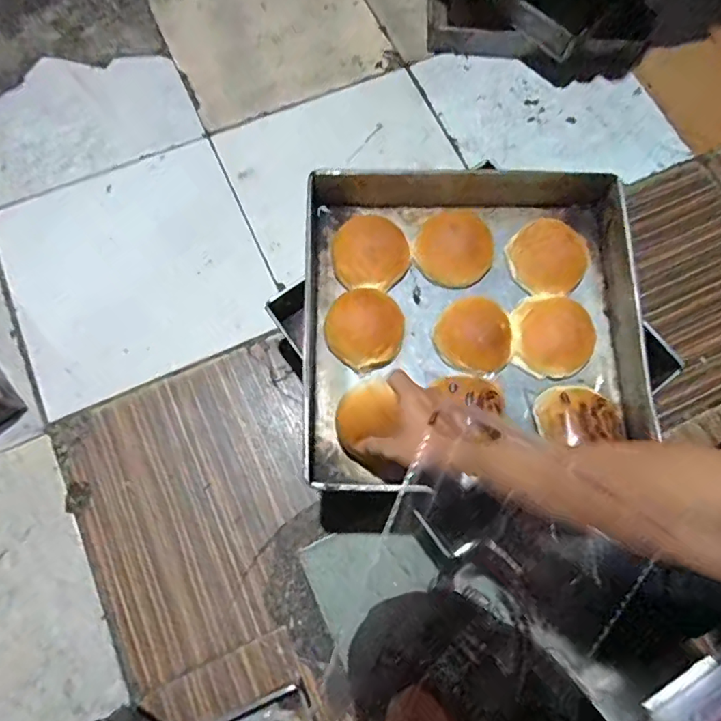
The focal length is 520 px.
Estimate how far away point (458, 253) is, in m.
0.682
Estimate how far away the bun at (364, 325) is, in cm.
67.9
